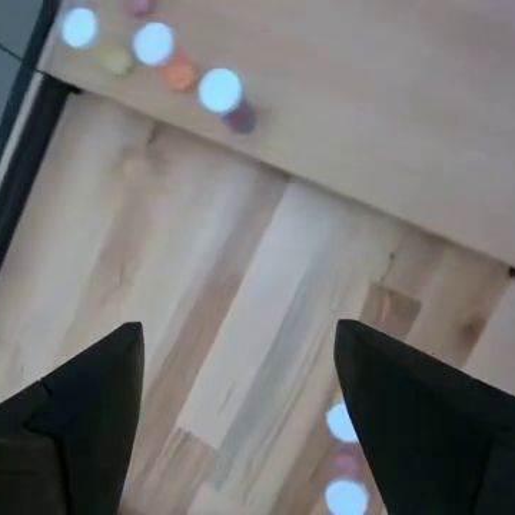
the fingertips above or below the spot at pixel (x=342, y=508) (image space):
above
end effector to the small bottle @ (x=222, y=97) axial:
203 mm
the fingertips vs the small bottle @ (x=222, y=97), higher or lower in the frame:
lower
